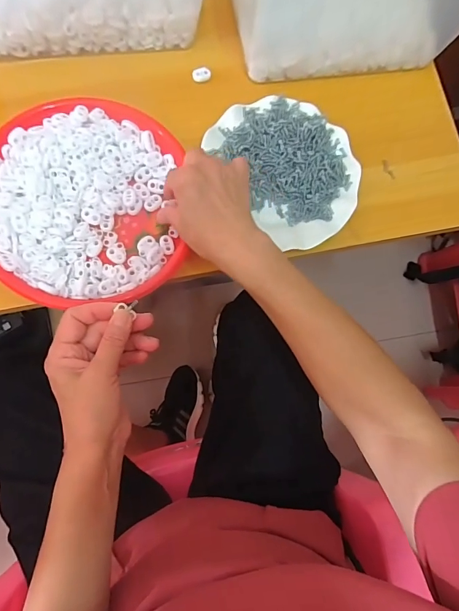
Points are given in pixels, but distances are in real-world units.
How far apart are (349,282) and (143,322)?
78.4 centimetres

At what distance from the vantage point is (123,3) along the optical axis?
46.1 centimetres

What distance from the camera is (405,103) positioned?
540 mm

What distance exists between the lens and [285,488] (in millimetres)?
457

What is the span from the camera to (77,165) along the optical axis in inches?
17.23

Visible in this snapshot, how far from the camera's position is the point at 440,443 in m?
0.30

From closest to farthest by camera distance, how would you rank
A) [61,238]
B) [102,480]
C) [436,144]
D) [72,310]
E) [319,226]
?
[102,480]
[72,310]
[61,238]
[319,226]
[436,144]

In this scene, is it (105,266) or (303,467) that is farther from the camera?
(303,467)

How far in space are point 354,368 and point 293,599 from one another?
0.18 meters

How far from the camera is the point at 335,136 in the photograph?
489 mm

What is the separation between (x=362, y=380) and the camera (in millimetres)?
328

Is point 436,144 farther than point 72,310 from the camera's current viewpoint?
Yes

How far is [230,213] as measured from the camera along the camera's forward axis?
0.36 m

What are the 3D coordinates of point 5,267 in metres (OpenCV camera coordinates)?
(-0.231, -0.037, 0.387)

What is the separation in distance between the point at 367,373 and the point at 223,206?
19.3 cm

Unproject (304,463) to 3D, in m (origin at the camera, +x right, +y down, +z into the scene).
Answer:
(0.094, 0.202, 0.467)

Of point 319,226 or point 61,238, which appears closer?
point 61,238

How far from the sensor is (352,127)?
0.55 m

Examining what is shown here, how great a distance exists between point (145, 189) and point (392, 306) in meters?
0.79

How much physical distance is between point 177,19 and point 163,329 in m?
0.59

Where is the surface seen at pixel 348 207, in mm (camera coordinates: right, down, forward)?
(134, -107, 466)

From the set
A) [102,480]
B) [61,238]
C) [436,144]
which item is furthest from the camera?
[436,144]

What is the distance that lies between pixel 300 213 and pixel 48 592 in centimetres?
44.9
